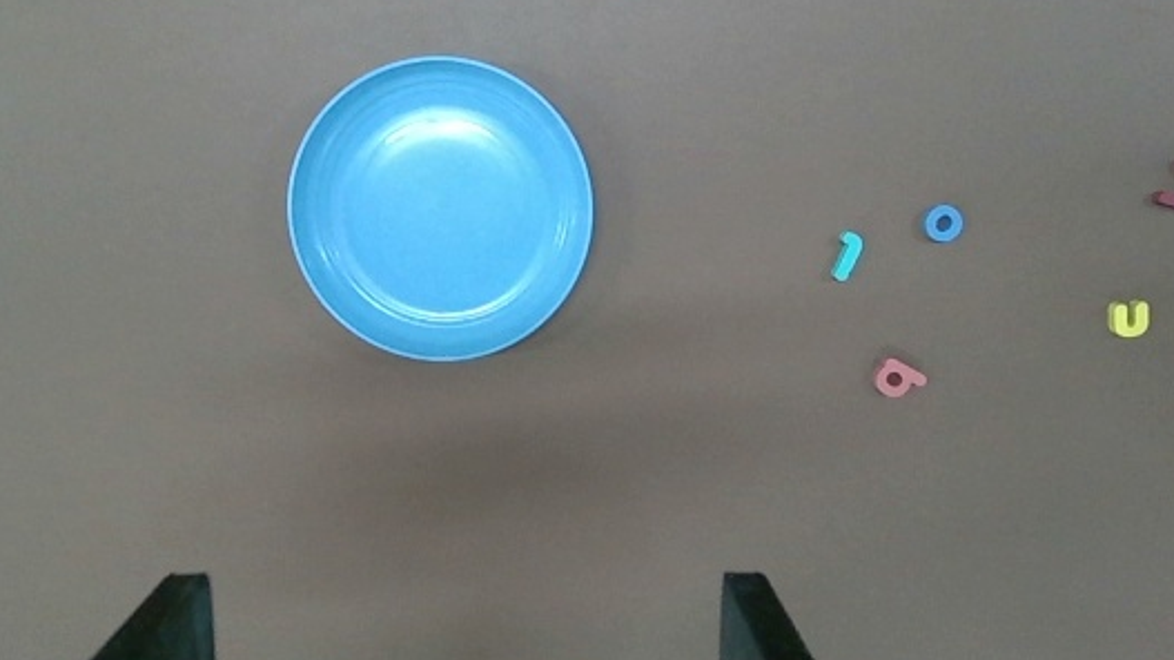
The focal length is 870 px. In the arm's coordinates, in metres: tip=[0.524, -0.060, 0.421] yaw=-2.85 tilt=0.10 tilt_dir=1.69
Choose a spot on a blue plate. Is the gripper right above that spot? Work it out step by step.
Blue plate: pixel (439, 183)
Going straight down, the gripper lands at: (518, 243)
Offset right in the image ≈ -0.052 m
Offset up in the image ≈ 0.041 m
Image right, in the arm's axes = (cos(yaw), sin(yaw)) = (cos(-2.85), sin(-2.85)) = (-0.958, -0.287)
Image up, in the arm's axes = (-sin(yaw), cos(yaw)) = (0.287, -0.958)
Move = offset right * image right + offset up * image up = -0.052 * (-0.958, -0.287) + 0.041 * (0.287, -0.958) = (0.062, -0.024) m
New position = tip + move = (0.524, -0.060) + (0.062, -0.024) = (0.586, -0.084) m
Length of the move = sqrt(0.062^2 + (-0.024)^2) = 0.066 m
Lined up (within 0.02 m)? 0.066 >= 0.02, so no
